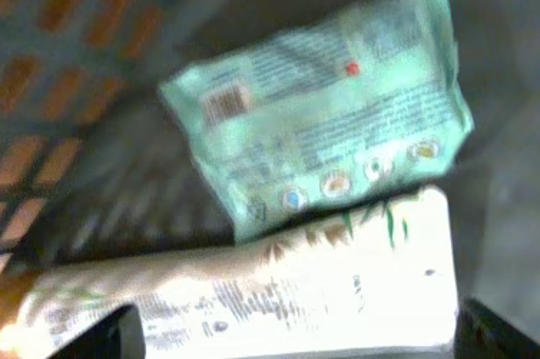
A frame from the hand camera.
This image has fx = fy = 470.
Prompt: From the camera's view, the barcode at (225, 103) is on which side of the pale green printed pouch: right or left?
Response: Left

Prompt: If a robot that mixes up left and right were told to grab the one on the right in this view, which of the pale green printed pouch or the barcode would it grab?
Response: The barcode

